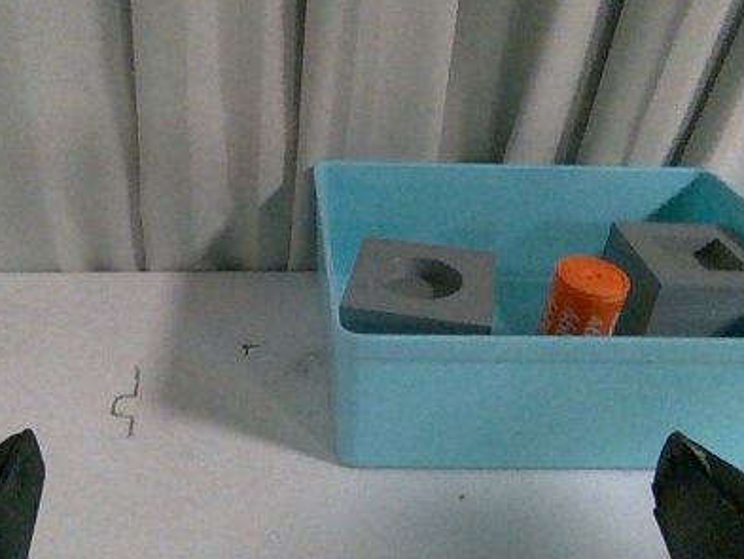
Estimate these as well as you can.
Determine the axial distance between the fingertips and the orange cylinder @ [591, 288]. Roughly 308 millimeters
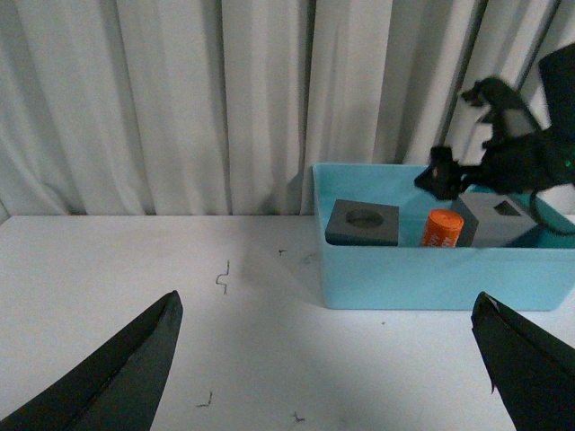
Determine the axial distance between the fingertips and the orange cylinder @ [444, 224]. Roughly 303 millimeters
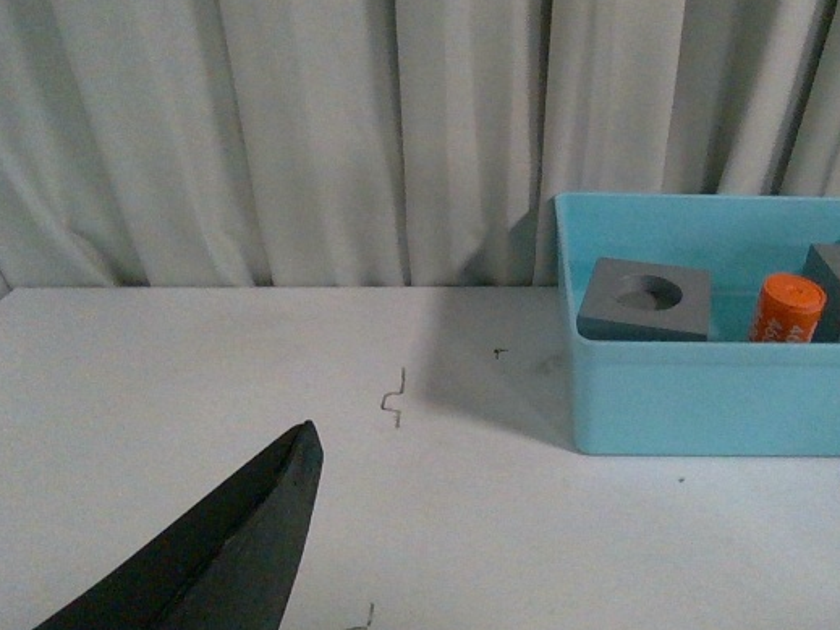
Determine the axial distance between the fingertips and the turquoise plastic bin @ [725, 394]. Roughly 251 millimeters
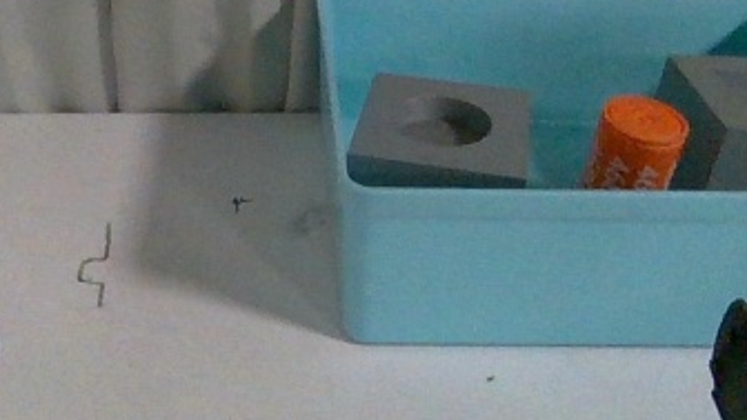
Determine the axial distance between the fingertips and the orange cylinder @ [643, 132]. Roughly 307 millimeters
